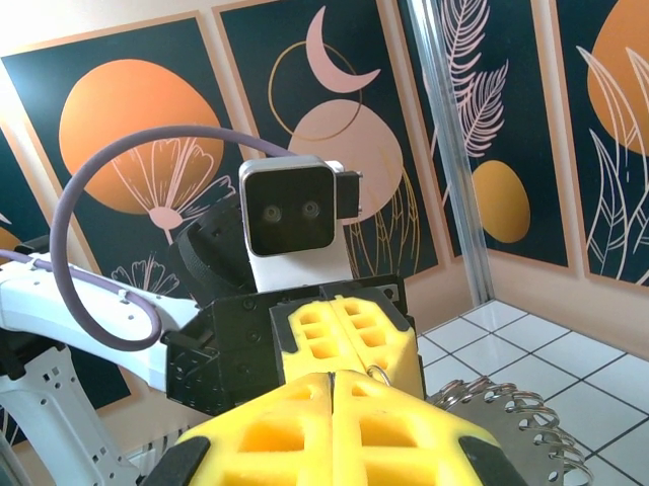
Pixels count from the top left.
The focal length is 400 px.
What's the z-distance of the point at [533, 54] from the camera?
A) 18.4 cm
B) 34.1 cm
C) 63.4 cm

C) 63.4 cm

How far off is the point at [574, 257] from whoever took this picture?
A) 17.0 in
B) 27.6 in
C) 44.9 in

B) 27.6 in

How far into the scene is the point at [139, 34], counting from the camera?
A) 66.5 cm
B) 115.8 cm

A) 66.5 cm

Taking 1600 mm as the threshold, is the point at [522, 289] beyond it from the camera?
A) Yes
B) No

B) No

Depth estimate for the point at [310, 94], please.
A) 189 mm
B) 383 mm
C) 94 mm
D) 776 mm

D) 776 mm

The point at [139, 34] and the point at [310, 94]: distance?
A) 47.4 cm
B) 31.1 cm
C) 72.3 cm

B) 31.1 cm

